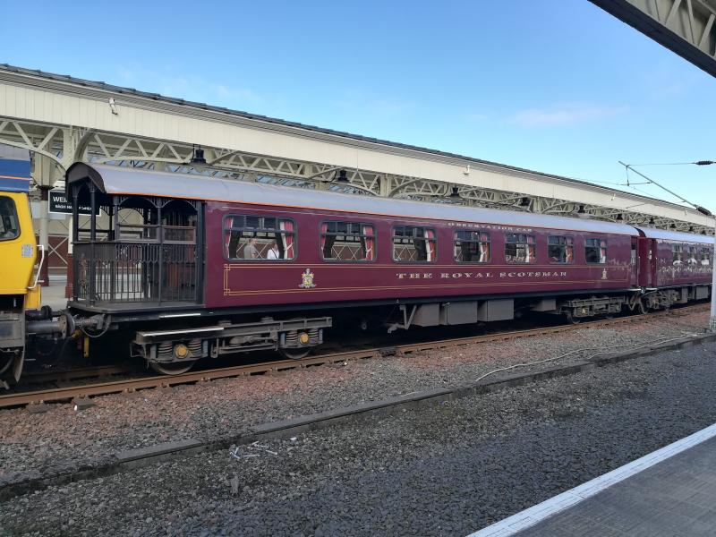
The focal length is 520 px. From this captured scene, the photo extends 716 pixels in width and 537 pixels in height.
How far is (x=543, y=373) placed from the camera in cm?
842

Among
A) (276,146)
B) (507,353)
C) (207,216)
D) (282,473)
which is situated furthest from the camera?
(276,146)

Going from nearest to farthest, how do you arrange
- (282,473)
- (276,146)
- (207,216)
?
(282,473), (207,216), (276,146)

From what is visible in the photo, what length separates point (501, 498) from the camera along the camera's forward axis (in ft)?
14.3

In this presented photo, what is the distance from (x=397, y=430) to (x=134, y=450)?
284cm

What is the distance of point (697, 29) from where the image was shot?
7.56 meters

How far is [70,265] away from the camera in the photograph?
394 inches

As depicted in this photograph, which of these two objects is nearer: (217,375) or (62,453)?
(62,453)

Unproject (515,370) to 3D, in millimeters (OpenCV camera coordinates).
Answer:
(2844, 1840, 9359)

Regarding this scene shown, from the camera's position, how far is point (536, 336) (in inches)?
525

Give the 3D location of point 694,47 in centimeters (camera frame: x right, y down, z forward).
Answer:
(471, -308, 723)

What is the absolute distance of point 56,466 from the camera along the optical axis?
4.78 metres

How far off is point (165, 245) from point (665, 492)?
728 centimetres

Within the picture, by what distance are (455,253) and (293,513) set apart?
8.73 meters

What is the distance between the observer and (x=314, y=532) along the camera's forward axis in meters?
3.80

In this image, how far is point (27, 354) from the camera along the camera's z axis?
29.9 ft

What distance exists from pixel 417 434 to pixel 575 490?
80.0 inches

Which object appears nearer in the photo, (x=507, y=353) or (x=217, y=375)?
(x=217, y=375)

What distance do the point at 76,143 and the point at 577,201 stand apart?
25.4 m

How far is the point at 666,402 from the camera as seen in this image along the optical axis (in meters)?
7.47

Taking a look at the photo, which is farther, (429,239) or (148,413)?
(429,239)

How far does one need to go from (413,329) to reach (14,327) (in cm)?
967

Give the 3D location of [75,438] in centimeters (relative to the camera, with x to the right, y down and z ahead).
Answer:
(-310, 186, 568)
